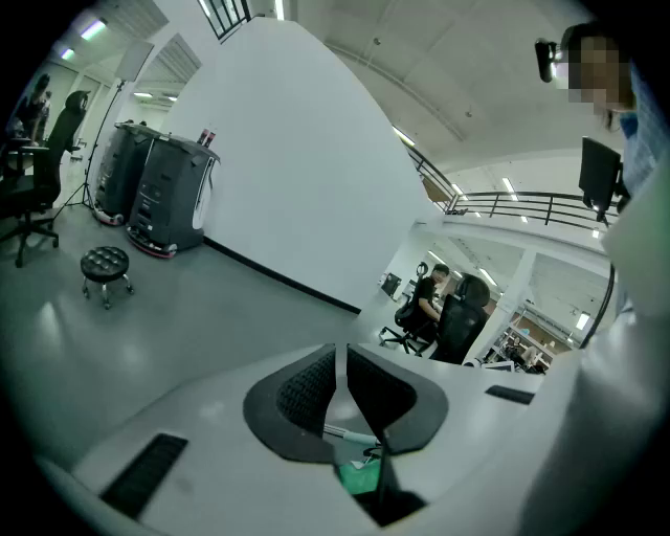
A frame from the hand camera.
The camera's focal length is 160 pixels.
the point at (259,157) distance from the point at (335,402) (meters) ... 2.36
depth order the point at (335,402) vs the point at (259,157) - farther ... point at (259,157)
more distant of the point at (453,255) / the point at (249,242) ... point at (453,255)
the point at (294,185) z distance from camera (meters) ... 1.64
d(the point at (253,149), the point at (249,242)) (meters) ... 1.09
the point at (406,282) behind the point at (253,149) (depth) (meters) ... 4.22
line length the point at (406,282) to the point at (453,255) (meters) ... 1.96
